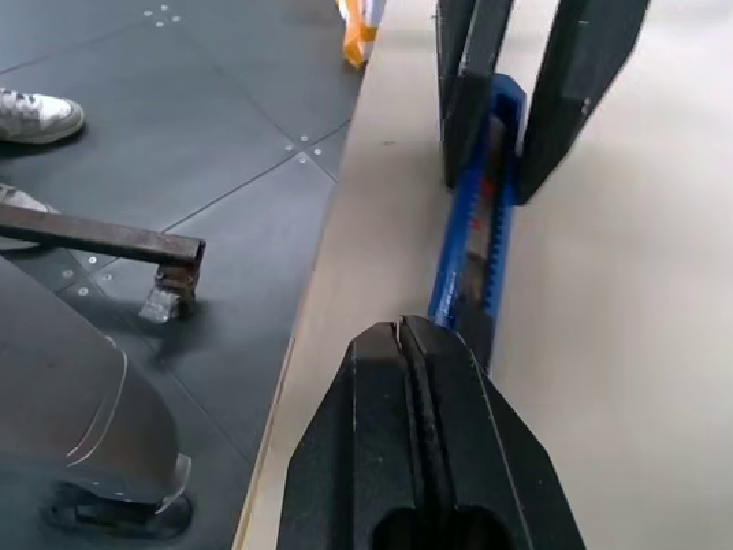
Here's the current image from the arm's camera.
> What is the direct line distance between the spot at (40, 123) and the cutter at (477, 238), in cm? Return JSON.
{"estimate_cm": 94.4}
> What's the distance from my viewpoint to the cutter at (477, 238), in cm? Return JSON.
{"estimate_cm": 12.3}
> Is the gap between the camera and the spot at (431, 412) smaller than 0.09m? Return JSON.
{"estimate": true}
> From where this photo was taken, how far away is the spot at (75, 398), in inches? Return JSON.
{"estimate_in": 11.2}
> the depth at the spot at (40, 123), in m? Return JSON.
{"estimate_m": 0.861}
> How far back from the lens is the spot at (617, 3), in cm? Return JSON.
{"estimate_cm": 11.1}
